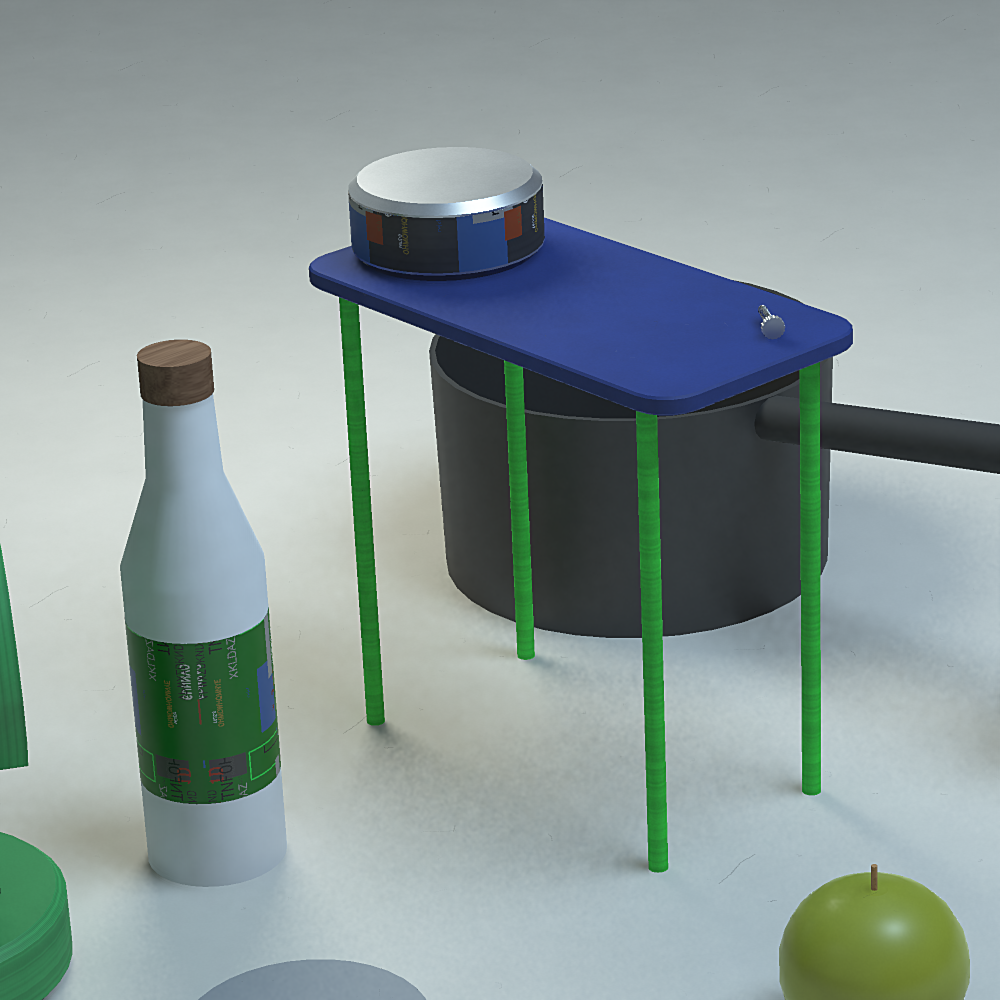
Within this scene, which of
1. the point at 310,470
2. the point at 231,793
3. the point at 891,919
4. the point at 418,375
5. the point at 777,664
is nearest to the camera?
the point at 891,919

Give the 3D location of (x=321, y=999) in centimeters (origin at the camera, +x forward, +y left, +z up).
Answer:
(132.4, 7.1, -19.8)

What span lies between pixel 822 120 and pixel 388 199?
3.146 feet

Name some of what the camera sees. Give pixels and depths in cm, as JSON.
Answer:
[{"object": "bolt", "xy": [771, 324], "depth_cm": 135.5}]

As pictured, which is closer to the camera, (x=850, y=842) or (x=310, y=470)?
(x=850, y=842)

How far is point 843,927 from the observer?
49.13 inches

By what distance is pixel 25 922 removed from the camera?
132.7cm

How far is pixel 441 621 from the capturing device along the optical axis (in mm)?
1638

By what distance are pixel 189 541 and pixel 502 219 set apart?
200mm

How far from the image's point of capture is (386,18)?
2623mm

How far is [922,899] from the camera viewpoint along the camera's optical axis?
1.260 meters

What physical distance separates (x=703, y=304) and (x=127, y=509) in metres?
0.482

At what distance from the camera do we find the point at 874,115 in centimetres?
234.5

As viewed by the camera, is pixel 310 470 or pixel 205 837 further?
pixel 310 470

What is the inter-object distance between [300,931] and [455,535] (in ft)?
1.070

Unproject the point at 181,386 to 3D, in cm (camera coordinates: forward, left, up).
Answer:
(133.8, 12.7, 4.5)

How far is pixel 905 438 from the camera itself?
4.938 feet

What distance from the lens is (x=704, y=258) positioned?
6.869ft
